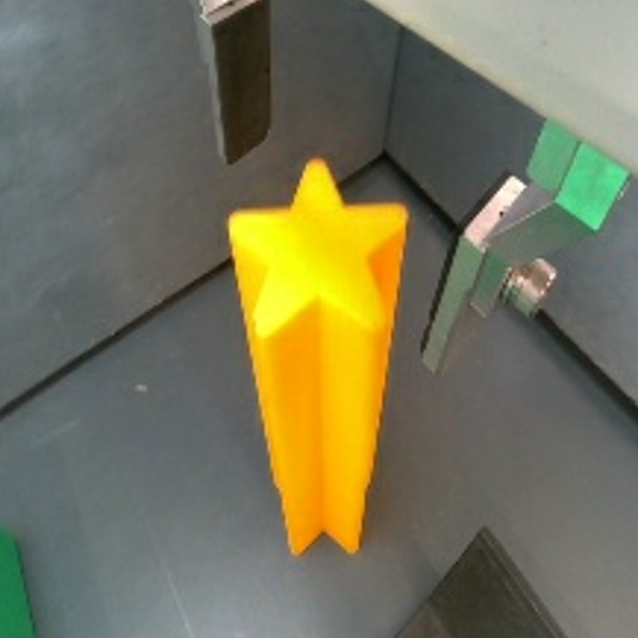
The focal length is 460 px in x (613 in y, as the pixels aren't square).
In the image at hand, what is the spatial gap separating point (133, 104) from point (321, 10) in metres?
0.146

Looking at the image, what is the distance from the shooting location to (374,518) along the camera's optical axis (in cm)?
24.7

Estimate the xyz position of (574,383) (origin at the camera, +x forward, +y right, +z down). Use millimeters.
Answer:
(283, 155, 29)

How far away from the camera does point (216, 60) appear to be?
13.2 centimetres

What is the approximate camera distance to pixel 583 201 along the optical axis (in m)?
0.087

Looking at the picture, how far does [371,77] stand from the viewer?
361 millimetres

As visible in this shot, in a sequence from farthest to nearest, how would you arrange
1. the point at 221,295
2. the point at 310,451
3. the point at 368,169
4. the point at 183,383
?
1. the point at 368,169
2. the point at 221,295
3. the point at 183,383
4. the point at 310,451

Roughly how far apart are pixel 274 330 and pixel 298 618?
0.150m

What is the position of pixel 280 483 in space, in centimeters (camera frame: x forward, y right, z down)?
(18.6, -1.6, 5.0)

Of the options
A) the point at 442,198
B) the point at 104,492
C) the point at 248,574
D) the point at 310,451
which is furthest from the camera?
the point at 442,198

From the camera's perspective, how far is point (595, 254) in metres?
0.277

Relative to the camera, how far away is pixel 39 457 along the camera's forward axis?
0.265m

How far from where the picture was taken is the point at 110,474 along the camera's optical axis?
0.853ft

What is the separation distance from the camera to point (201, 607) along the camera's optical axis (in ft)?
0.748

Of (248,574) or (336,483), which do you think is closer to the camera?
(336,483)

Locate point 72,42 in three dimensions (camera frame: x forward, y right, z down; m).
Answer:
(0.273, -0.150, -0.126)

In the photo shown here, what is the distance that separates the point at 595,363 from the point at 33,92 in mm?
354

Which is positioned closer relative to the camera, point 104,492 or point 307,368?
point 307,368

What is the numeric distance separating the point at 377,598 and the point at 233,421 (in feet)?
0.358

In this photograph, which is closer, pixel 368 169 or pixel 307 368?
pixel 307 368

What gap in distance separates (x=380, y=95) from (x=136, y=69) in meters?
0.182

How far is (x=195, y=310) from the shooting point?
312 mm

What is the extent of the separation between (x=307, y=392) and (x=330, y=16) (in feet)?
0.875
